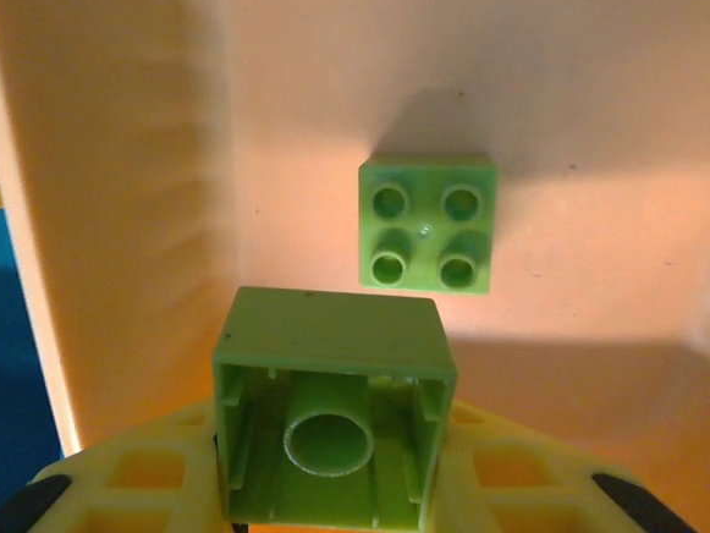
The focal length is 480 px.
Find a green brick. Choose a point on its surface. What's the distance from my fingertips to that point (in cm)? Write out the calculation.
Where the fingertips would meet: pixel (327, 422), depth ≈ 9.3 cm
Green brick: pixel (335, 423), depth ≈ 8.0 cm
Forward = object depth - fingertip depth = 8.0 - 9.3 = -1.3 cm
Right of the fingertips ≈ 0.1 cm
Down from the fingertips ≈ -0.5 cm
Straight-line distance = √(forward² + right² + down²) = √((-1.3)² + 0.1² + (-0.5)²) = 1.4 cm
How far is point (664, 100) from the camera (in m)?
0.110
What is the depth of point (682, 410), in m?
0.128
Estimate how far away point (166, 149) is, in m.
0.126
